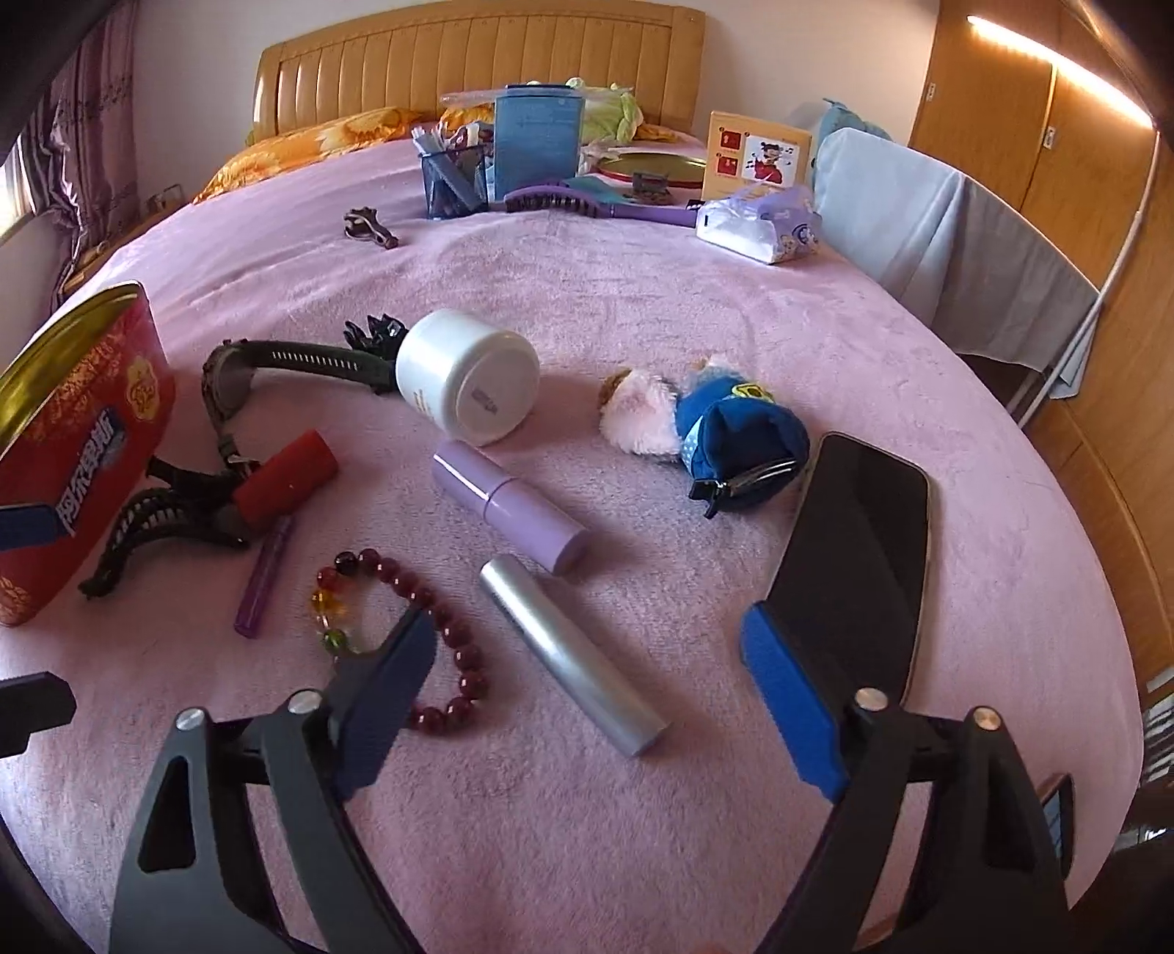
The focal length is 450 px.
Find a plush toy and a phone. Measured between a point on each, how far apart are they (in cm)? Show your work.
Plush toy: at (739, 445), depth ≈ 16.4 cm
Phone: at (850, 581), depth ≈ 16.2 cm
Gap in the image plane ≈ 7.5 cm
Depth gap = 16.4 − 16.2 = 0.2 cm
Total distance = √(gap in the image plane² + depth gap²) = √(7.5² + 0.2²) = 7.5 cm
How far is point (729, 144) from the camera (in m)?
0.428
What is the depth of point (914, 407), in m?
0.247
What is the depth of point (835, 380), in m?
0.260
